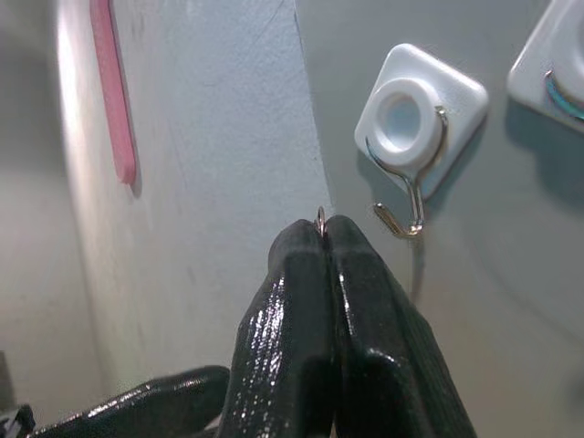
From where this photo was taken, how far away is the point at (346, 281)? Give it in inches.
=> 2.6 inches
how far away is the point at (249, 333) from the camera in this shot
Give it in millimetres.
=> 61 millimetres
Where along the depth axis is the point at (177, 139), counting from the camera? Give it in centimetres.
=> 34.1 centimetres
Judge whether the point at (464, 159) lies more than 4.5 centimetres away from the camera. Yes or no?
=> Yes
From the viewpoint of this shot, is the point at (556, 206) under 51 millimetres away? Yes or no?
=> No
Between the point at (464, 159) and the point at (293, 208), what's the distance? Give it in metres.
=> 0.104 metres
